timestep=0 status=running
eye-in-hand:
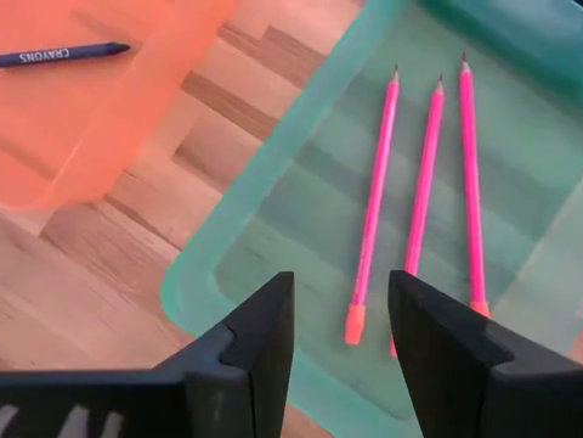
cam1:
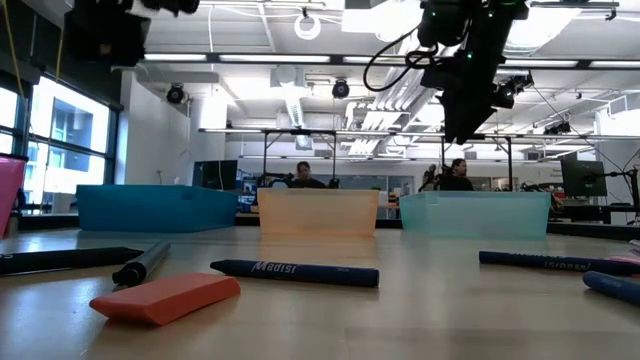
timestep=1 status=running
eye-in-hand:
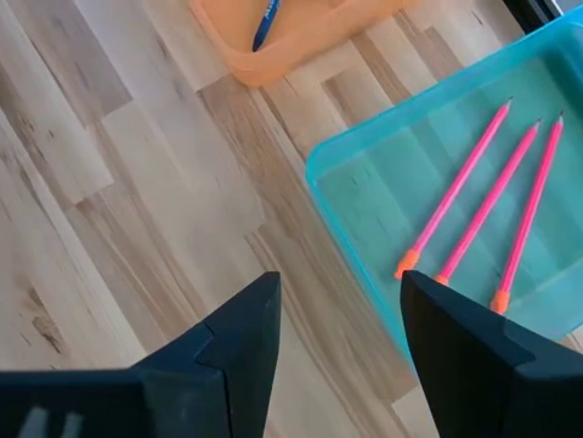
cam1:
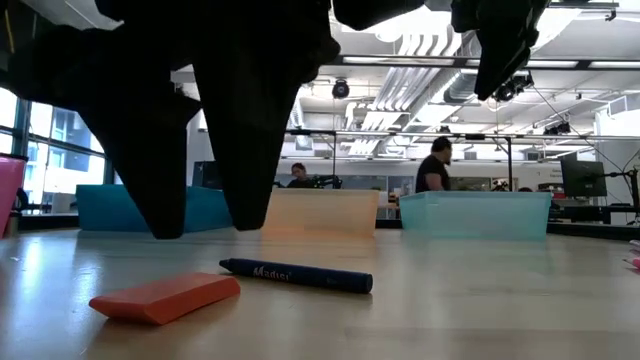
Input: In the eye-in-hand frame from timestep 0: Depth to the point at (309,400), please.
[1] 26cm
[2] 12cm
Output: 1
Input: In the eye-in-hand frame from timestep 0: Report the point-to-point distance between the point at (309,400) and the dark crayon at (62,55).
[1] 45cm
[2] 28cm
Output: 2
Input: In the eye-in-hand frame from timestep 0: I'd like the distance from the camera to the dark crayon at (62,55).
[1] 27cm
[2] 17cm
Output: 1
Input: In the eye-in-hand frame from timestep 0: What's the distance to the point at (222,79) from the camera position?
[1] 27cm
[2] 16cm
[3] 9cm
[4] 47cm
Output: 1
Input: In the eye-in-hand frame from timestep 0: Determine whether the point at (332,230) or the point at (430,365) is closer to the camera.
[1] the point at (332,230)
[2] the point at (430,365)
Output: 2
